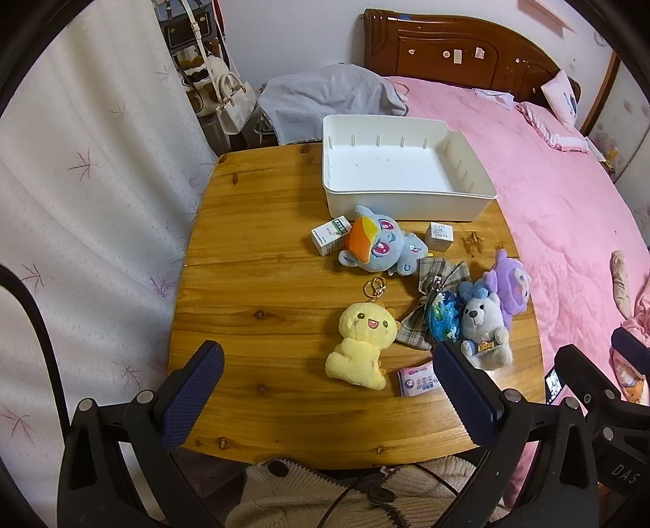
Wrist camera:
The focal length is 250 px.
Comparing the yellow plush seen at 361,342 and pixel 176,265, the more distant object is pixel 176,265.
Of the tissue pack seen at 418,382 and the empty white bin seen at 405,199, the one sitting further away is the empty white bin.
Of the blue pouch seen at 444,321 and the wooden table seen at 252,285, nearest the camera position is the blue pouch.
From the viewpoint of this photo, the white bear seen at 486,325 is 11.2 in away.
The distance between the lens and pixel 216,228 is 17.8 in.
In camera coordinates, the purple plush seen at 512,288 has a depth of 11.7 in.
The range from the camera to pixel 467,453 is 10.2 in.
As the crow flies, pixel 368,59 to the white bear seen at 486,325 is 48.8 in.
